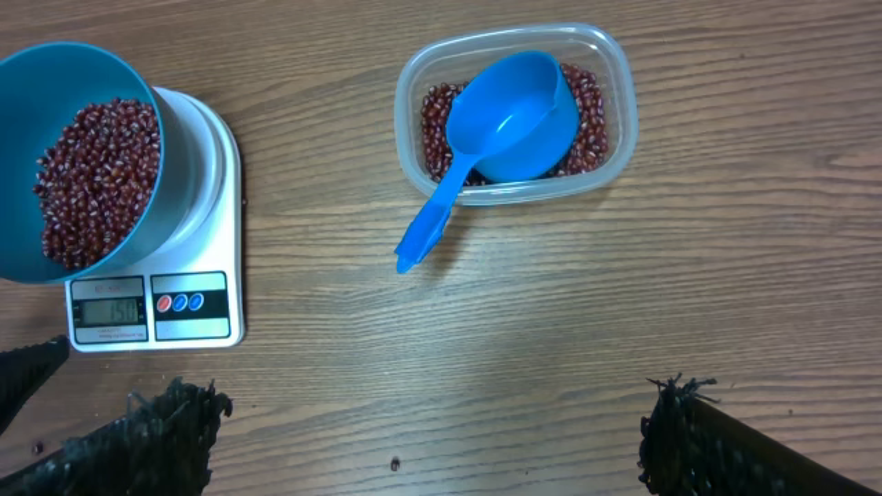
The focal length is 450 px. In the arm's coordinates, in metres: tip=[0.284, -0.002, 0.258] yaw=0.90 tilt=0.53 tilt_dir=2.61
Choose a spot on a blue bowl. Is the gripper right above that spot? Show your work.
Blue bowl: pixel (59, 76)
Spot straight below the gripper: (466, 321)
Offset right in the picture ≈ -0.301 m
Offset up in the picture ≈ 0.183 m
Picture right, in the arm's axes = (cos(yaw), sin(yaw)) = (cos(0.90), sin(0.90)) = (0.622, 0.783)
Picture up, in the arm's axes = (-sin(yaw), cos(yaw)) = (-0.783, 0.622)
Move = offset right · picture right + offset up · picture up = -0.301 · (0.622, 0.783) + 0.183 · (-0.783, 0.622) = (-0.331, -0.122) m
New position = tip + move = (0.284, -0.002) + (-0.331, -0.122) = (-0.047, -0.124) m
Distance to move = √((-0.331)² + (-0.122)²) = 0.353 m
Lined up (within 0.02 m)? 0.353 ≥ 0.02, so no
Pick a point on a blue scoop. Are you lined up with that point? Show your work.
Blue scoop: pixel (513, 121)
Spot straight below the gripper: (466, 321)
Offset right in the picture ≈ 0.037 m
Offset up in the picture ≈ 0.154 m
Picture right, in the arm's axes = (cos(yaw), sin(yaw)) = (cos(0.90), sin(0.90)) = (0.622, 0.783)
Picture up, in the arm's axes = (-sin(yaw), cos(yaw)) = (-0.783, 0.622)
Move = offset right · picture right + offset up · picture up = 0.037 · (0.622, 0.783) + 0.154 · (-0.783, 0.622) = (-0.098, 0.125) m
New position = tip + move = (0.284, -0.002) + (-0.098, 0.125) = (0.186, 0.123) m
Distance to move = √((-0.098)² + 0.125²) = 0.159 m
Lined up (within 0.02 m)? 0.159 ≥ 0.02, so no
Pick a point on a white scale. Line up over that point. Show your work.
White scale: pixel (163, 305)
Spot straight below the gripper: (466, 321)
Offset right in the picture ≈ -0.252 m
Offset up in the picture ≈ 0.012 m
Picture right, in the arm's axes = (cos(yaw), sin(yaw)) = (cos(0.90), sin(0.90)) = (0.622, 0.783)
Picture up, in the arm's axes = (-sin(yaw), cos(yaw)) = (-0.783, 0.622)
Move = offset right · picture right + offset up · picture up = -0.252 · (0.622, 0.783) + 0.012 · (-0.783, 0.622) = (-0.166, -0.190) m
New position = tip + move = (0.284, -0.002) + (-0.166, -0.190) = (0.118, -0.192) m
Distance to move = √((-0.166)² + (-0.190)²) = 0.252 m
Lined up to begin with (within 0.02 m)? 0.252 ≥ 0.02, so no
